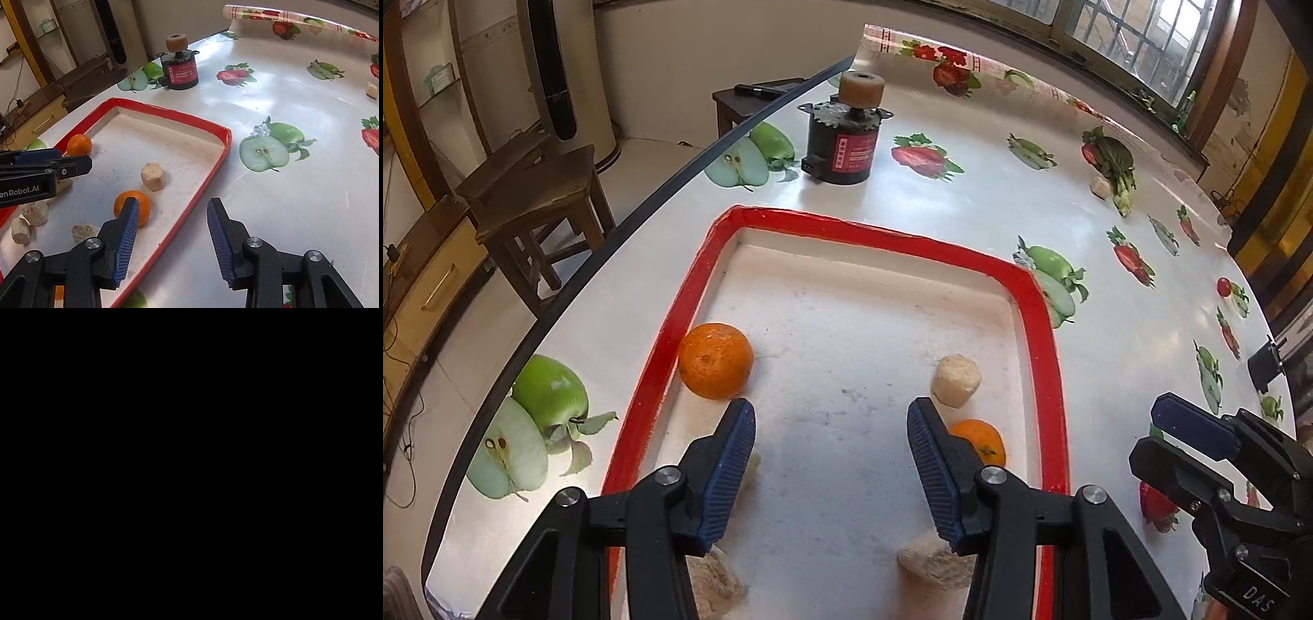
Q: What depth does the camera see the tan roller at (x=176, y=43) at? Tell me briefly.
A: Close to 289 mm.
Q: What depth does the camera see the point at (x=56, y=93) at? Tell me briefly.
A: Close to 1449 mm.
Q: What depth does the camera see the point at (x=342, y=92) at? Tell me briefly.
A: Close to 287 mm.
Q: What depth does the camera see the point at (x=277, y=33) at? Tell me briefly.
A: Close to 436 mm.
